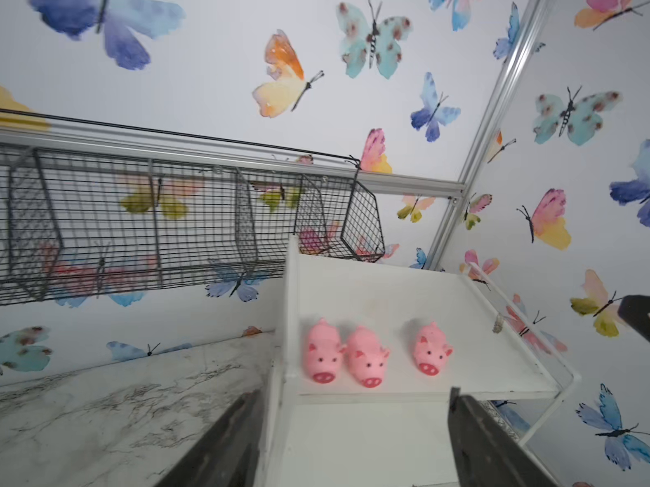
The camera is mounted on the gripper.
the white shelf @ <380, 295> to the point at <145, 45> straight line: 0.416 m.
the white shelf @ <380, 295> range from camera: 0.335 m.
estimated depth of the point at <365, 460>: 0.341 m.
